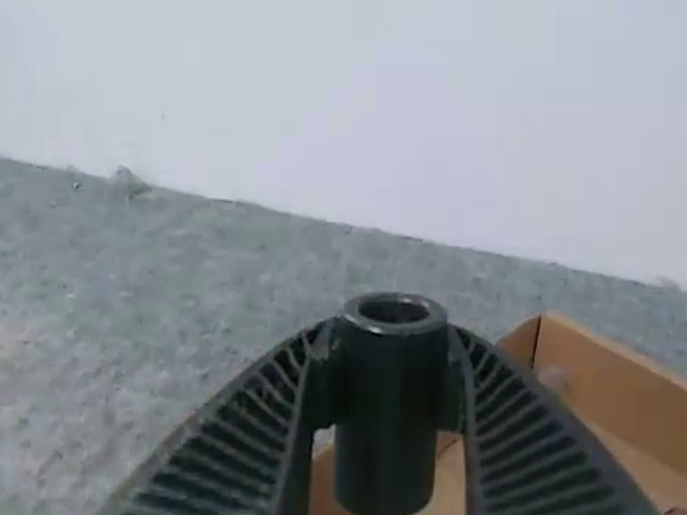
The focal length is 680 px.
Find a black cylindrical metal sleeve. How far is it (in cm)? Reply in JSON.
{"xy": [394, 340], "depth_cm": 11.3}
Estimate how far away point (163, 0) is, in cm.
51.0
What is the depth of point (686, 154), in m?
0.424
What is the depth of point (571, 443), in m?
0.091
